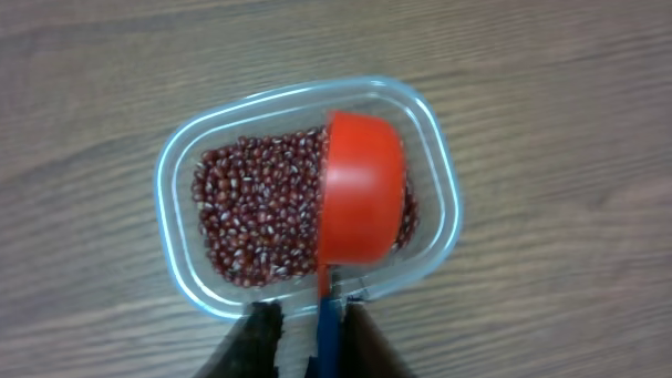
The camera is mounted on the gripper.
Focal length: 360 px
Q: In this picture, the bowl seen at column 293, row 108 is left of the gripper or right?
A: left
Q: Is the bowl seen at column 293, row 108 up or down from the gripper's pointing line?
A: up
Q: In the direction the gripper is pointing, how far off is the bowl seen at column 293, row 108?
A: 13.0cm
